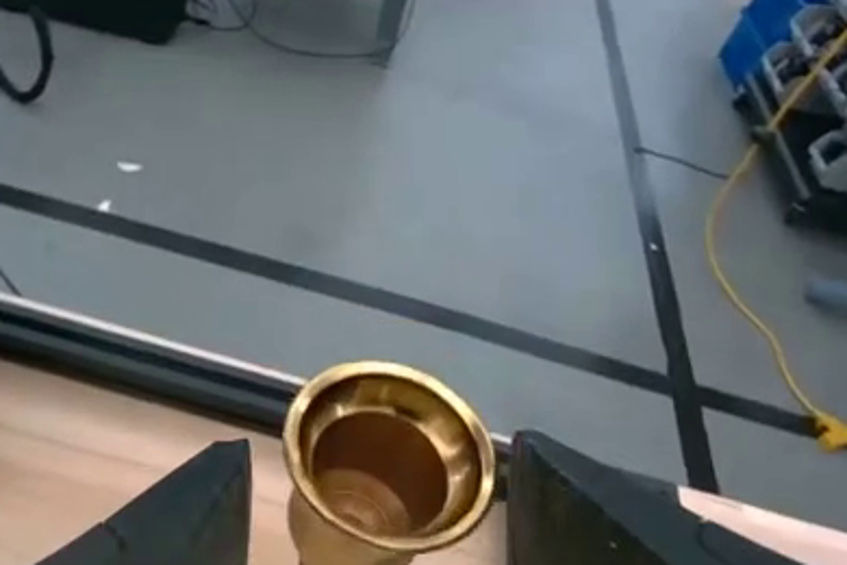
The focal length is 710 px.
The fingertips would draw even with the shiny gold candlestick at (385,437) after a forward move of 0.9 cm.
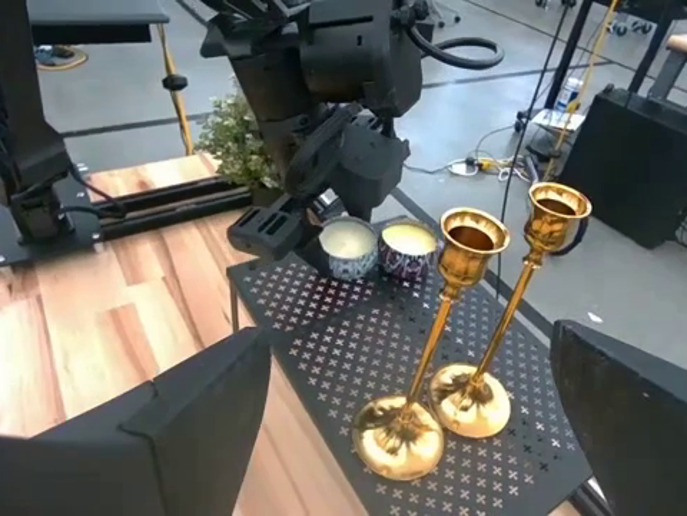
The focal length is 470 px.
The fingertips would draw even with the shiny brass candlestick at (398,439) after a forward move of 16.4 cm.
